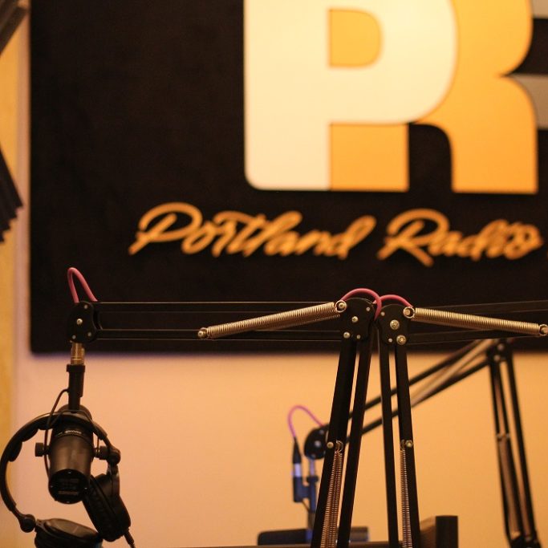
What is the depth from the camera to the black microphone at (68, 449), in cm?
245.1
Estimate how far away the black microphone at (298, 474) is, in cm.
308.4
